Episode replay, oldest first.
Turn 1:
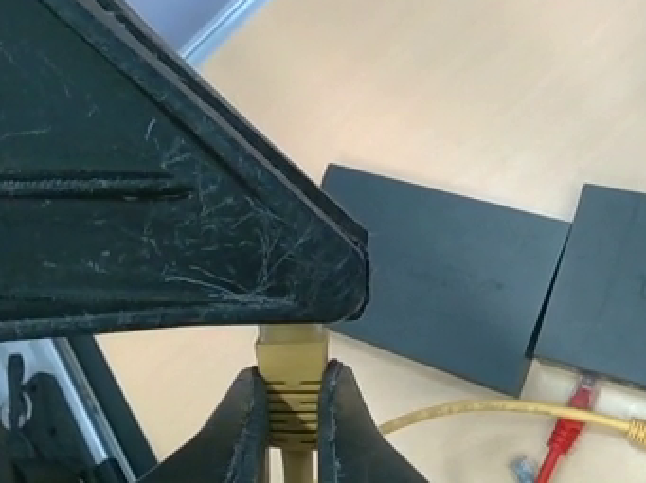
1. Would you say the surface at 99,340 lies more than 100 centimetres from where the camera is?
No.
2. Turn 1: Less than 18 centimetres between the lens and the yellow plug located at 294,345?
Yes.
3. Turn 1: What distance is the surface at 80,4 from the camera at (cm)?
10.6
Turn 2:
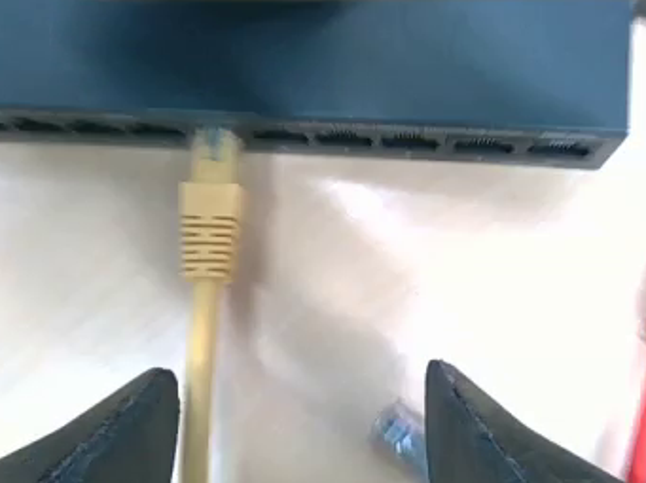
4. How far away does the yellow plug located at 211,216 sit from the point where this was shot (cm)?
16.5
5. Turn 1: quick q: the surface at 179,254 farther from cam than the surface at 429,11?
No.
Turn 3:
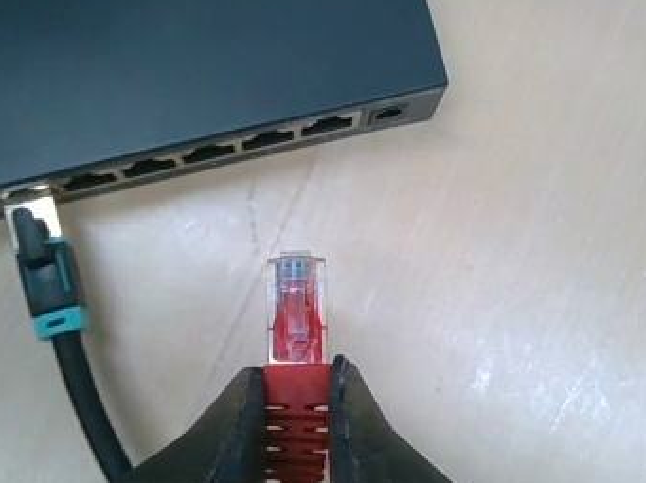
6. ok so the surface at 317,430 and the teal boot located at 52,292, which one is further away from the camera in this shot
teal boot located at 52,292
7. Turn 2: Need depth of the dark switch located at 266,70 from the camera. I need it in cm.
16.4
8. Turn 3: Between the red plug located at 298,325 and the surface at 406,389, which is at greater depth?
surface at 406,389
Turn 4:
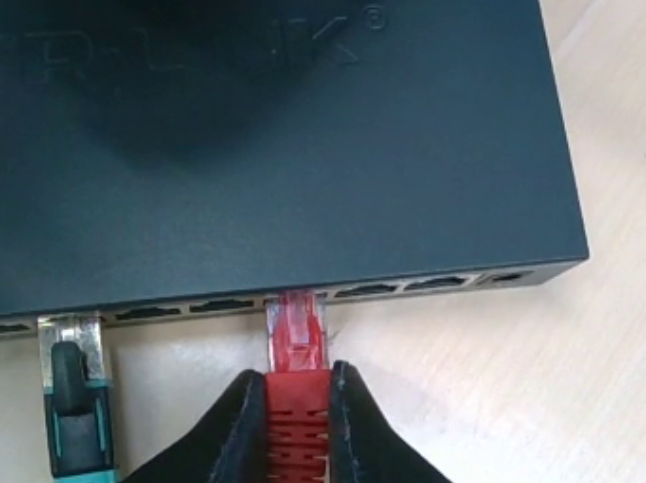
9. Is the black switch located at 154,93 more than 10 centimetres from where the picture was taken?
Yes.
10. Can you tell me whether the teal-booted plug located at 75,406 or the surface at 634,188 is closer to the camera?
teal-booted plug located at 75,406
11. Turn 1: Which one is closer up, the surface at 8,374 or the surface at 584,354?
surface at 584,354
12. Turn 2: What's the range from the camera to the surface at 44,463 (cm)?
9.3
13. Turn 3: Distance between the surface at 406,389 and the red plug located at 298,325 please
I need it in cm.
5.3
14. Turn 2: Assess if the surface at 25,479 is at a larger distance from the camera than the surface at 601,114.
No.
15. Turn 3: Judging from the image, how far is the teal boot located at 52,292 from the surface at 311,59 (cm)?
8.0
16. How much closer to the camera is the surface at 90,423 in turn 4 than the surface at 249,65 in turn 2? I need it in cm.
3.7
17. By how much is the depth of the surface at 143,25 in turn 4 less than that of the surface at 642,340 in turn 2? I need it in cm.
2.2
